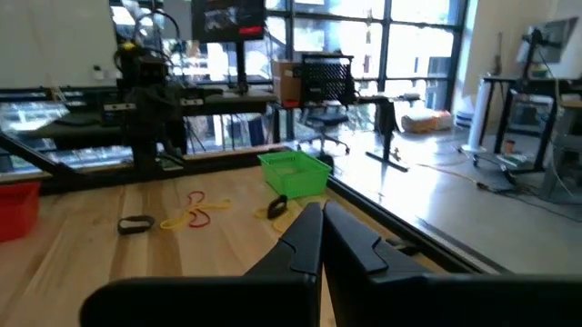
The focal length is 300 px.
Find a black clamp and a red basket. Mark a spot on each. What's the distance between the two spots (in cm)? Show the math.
Black clamp: pixel (134, 230), depth ≈ 47.1 cm
Red basket: pixel (19, 194), depth ≈ 50.3 cm
Gap in the image plane ≈ 22.3 cm
Depth gap = 50.3 - 47.1 = 3.2 cm
Distance = √(gap in the image plane² + depth gap²) = √(22.3² + 3.2²) = 22.5 cm
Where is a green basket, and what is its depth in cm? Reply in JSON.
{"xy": [306, 183], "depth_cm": 58.4}
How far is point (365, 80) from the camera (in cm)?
436.9
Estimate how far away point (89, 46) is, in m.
2.022
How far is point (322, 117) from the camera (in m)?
3.563
